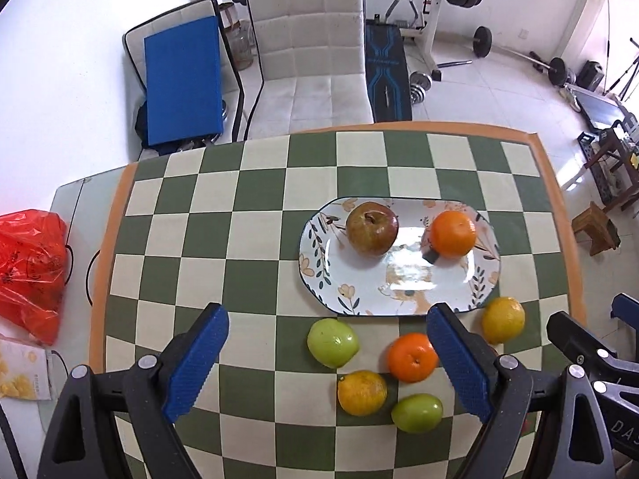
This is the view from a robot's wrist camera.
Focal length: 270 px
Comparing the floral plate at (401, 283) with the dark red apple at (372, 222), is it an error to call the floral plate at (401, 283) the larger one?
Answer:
no
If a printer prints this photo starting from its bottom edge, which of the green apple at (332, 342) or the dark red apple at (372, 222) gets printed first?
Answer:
the green apple
